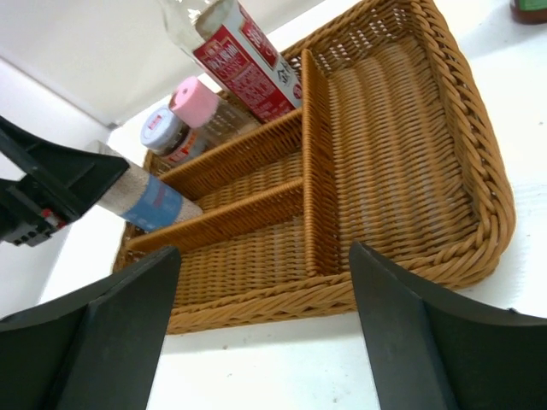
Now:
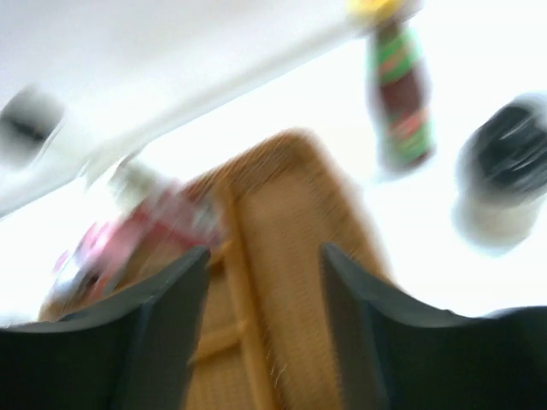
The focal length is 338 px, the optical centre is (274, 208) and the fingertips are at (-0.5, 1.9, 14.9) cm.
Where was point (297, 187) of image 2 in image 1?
[398, 54]
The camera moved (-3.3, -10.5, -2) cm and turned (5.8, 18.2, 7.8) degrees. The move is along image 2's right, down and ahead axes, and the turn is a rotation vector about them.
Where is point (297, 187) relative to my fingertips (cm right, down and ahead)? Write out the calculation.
Match in image 1: (398, 54)
Lens distortion: small
Without the rotation = (398, 54) rotated by (-5.8, -18.2, -7.8) degrees = (266, 93)
Disparity in y = 93 − 187 = -94 px
Pixels from centre = 93 − 208 = -115 px
Depth = (focal length × move down − pixels from centre × move ahead) ÷ disparity = (338 × (-10.5) − (-115) × (-2)) ÷ (-94) = (-3549 − 230) ÷ (-94) = -3779 ÷ (-94) = 40.2 cm
Right of the camera ≈ 2.6 cm
Down from the camera ≈ -2.4 cm
Offset = (right, down, depth) − fingertips = (2.6, -2.4, 40.2) − (-0.5, 1.9, 14.9) = (3.1, -4.3, 25.3) cm
Between the fingers? no
